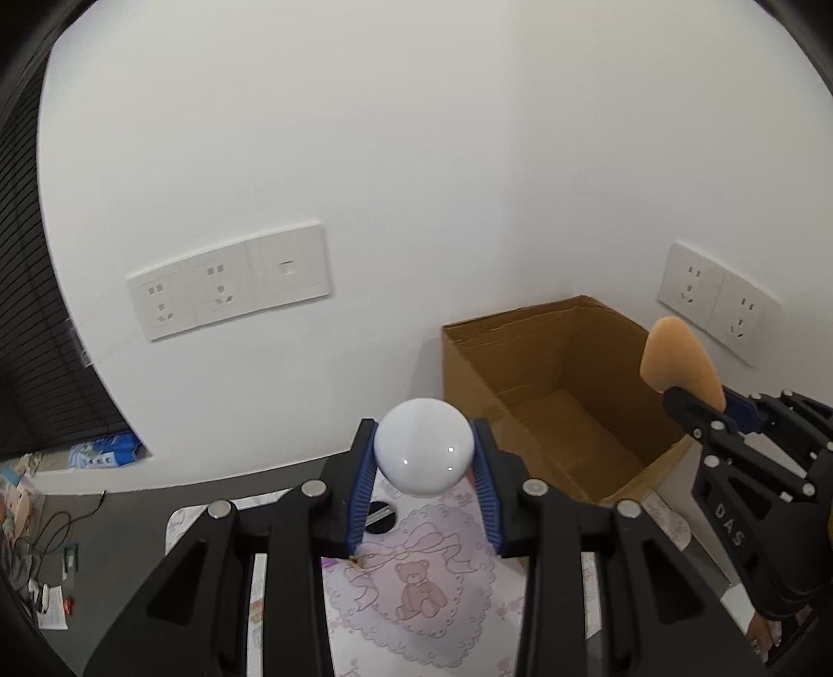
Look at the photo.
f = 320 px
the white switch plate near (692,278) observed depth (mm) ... 288
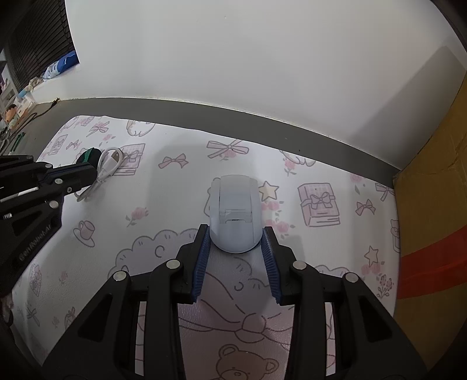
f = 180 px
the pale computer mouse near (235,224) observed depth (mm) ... 119
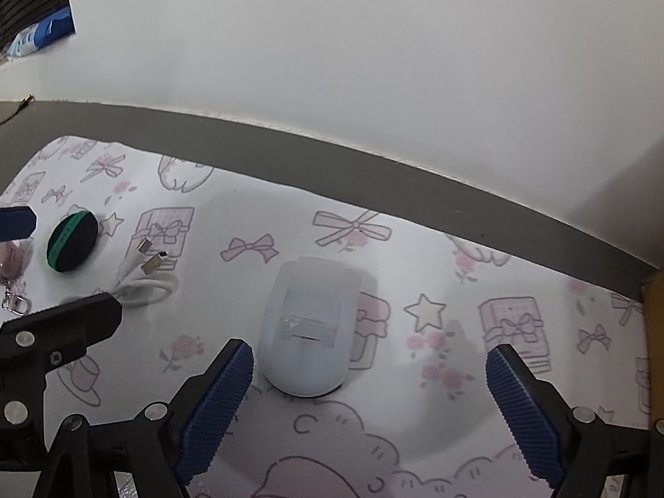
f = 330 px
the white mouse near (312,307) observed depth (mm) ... 128
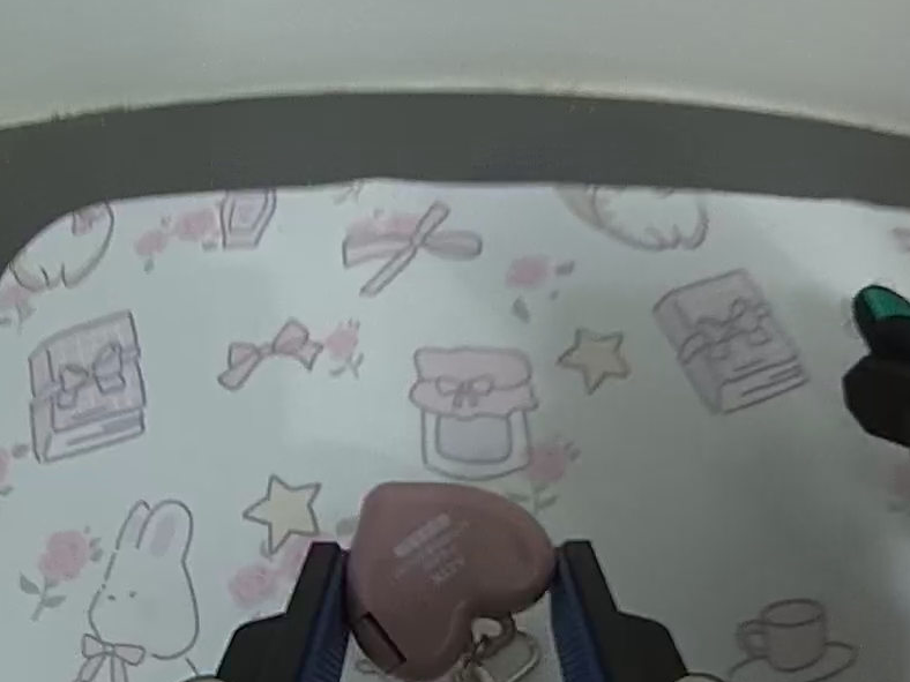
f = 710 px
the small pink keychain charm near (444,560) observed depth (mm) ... 107
